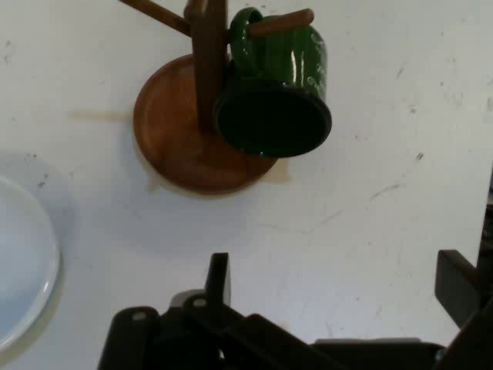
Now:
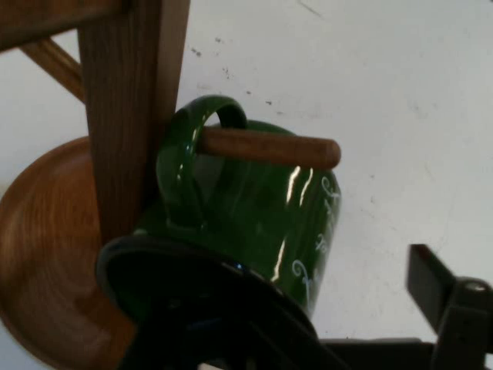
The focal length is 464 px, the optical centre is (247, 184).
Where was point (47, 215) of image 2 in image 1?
[160, 119]
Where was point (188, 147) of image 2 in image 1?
[243, 37]
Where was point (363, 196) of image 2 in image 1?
[347, 49]
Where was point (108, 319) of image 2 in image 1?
[217, 163]
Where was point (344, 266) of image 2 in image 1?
[345, 96]
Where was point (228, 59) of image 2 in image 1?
out of view
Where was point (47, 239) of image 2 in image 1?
[166, 132]
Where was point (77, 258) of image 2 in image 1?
[186, 137]
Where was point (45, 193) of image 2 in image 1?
[153, 107]
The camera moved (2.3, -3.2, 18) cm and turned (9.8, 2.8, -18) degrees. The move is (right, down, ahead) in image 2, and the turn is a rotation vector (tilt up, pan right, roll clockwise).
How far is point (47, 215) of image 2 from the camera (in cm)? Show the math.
Match in image 1: (160, 119)
Lens distortion: small
Without the rotation = (160, 119) rotated by (-9.8, -2.8, 18) degrees = (150, 170)
Parallax in x = 150 - 47 = 103 px
Pixels from centre = 150 - 247 = -97 px
Depth = (focal length · move right - pixels from centre · move ahead) / parallax = (464 · 2.3 - (-97) · 18) / 103 = (1067.2 - (-1746)) / 103 = 2813.2 / 103 = 27.3 cm
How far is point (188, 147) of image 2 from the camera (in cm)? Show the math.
Match in image 1: (243, 37)
Lens distortion: small
Without the rotation = (243, 37) rotated by (-9.8, -2.8, 18) degrees = (253, 122)
Parallax in x = 253 - 188 = 65 px
Pixels from centre = 253 - 247 = 6 px
Depth = (focal length · move right - pixels from centre · move ahead) / parallax = (464 · 2.3 - 6 · 18) / 65 = (1067.2 - 108) / 65 = 959.2 / 65 = 14.8 cm
